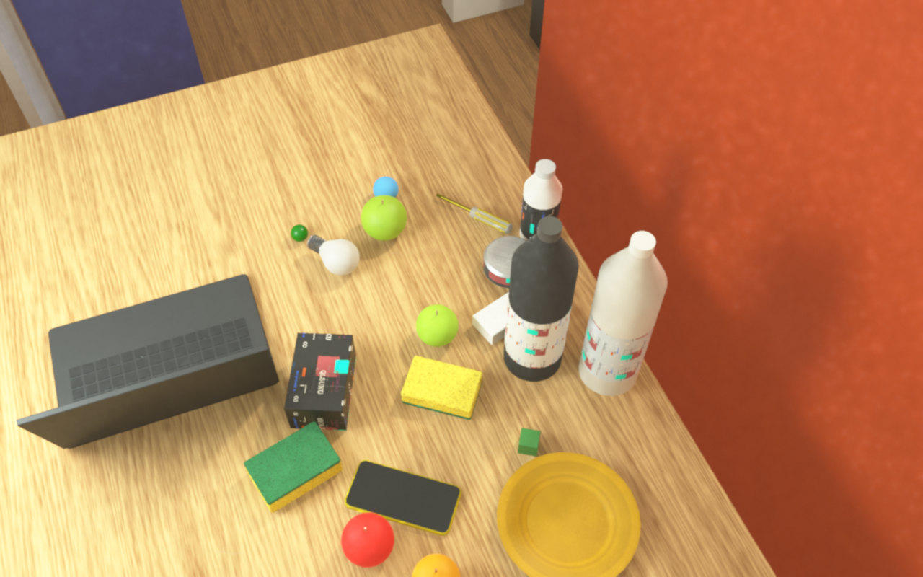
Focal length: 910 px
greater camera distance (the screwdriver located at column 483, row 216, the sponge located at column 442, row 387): the screwdriver
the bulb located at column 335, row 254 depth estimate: 1.42 meters
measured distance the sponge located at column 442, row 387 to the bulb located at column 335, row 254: 0.28 meters
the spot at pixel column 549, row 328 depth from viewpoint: 1.23 meters
